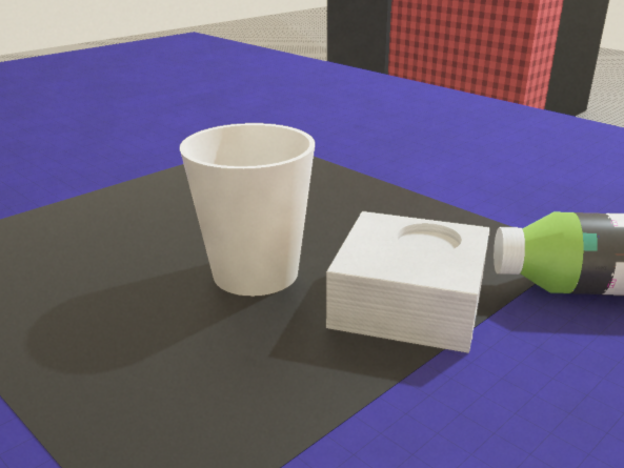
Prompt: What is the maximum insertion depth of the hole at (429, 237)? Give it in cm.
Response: 0.6 cm

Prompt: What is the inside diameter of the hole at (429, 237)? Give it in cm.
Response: 4.0 cm

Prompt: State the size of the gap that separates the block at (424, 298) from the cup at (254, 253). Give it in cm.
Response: 3.1 cm

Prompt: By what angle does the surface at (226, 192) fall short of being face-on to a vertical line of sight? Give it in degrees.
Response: 82 deg

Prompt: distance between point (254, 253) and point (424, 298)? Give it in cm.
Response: 11.0 cm

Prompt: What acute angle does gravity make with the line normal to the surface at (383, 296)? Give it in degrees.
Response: 90 deg

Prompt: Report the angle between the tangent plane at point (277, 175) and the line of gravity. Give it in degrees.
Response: 8 deg

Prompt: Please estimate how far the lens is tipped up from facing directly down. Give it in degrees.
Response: 63 deg

